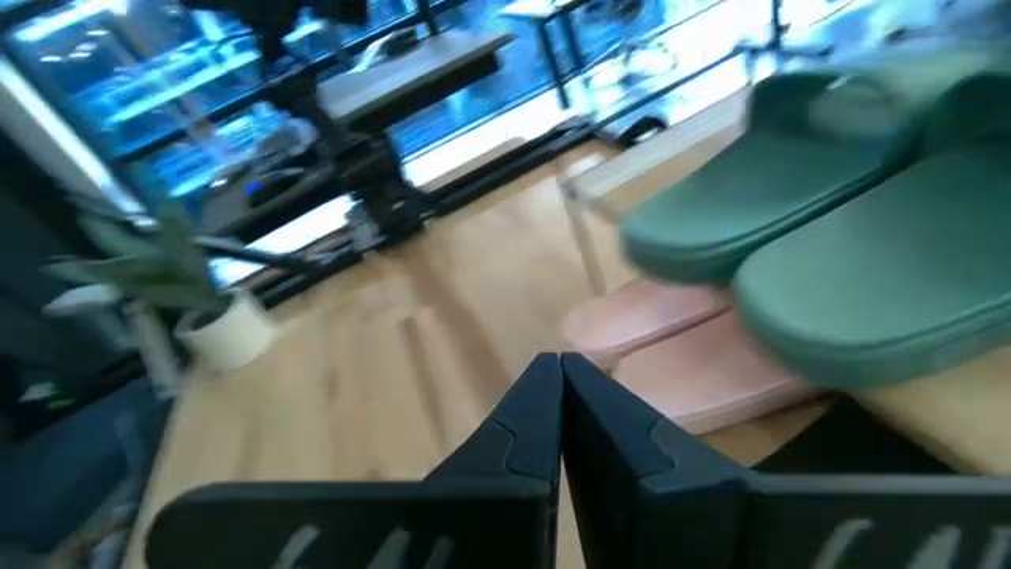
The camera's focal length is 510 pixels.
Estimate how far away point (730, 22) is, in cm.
340.0
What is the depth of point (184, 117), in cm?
314.2
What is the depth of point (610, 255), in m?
0.586
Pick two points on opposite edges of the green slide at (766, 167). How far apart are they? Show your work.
Physical span ≈ 19.8 cm
Edges: (628, 257), (946, 51)
Apparent span = √((946 − 628)² + (257 − 51)²) = 379 px
